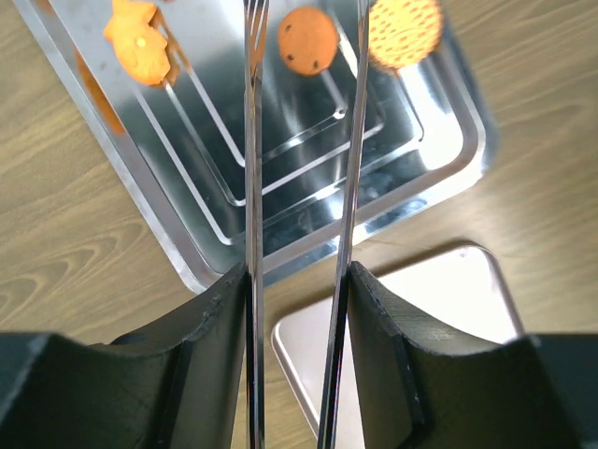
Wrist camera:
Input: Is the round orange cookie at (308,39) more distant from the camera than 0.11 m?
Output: yes
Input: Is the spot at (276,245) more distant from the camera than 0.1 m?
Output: yes
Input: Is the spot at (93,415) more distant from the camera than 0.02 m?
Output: yes
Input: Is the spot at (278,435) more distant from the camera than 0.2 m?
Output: yes
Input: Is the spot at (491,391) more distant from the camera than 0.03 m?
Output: yes
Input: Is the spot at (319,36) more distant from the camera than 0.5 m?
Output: no
